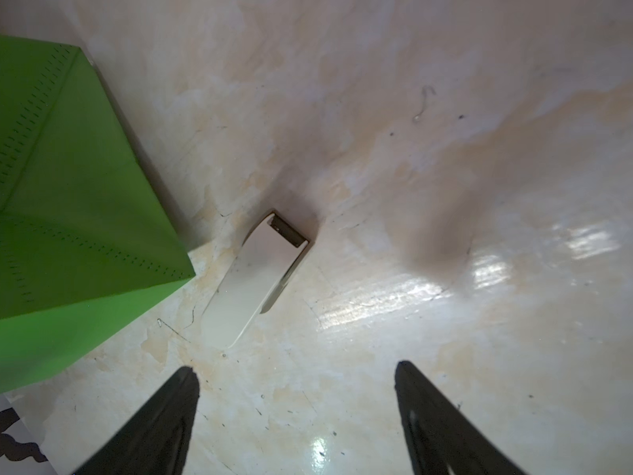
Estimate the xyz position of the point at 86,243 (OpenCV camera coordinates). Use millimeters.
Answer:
(-114, 3, 123)

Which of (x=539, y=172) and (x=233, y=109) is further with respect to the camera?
(x=233, y=109)

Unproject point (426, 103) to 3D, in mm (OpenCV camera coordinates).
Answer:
(43, -50, 107)

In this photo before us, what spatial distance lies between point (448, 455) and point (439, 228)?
0.077 metres

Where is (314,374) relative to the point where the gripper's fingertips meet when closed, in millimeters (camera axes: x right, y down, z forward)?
(5, 33, 76)

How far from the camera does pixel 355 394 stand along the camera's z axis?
16.5 centimetres

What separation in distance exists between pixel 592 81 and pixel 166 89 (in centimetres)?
18.7

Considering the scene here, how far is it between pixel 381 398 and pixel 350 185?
0.116 m

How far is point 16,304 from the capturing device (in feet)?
0.308

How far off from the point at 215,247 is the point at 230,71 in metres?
0.096

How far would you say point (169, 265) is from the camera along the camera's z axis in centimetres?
14.3

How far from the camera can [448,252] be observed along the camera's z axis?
0.122m

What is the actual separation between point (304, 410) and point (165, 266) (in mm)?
129

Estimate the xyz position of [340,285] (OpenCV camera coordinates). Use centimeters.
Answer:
(1.2, 2.4, 14.6)

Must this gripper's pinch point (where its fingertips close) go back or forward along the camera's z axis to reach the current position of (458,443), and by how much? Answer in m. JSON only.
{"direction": "back", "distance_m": 0.032}

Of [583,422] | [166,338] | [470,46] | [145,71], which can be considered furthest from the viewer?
[166,338]

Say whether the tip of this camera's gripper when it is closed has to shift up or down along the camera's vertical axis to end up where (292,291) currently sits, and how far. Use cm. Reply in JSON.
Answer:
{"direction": "up", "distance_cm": 1.9}

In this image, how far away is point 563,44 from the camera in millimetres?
91

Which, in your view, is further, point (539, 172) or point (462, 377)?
point (462, 377)

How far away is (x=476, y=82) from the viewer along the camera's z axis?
0.330 feet

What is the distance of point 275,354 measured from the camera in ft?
0.589

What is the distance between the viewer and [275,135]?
0.132 m

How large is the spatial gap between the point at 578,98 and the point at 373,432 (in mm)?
179

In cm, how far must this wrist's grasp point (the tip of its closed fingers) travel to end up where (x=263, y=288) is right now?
4.4

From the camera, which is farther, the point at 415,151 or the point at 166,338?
the point at 166,338

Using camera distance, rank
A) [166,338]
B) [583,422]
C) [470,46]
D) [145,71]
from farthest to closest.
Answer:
[166,338] → [145,71] → [583,422] → [470,46]

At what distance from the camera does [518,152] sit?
0.103 meters
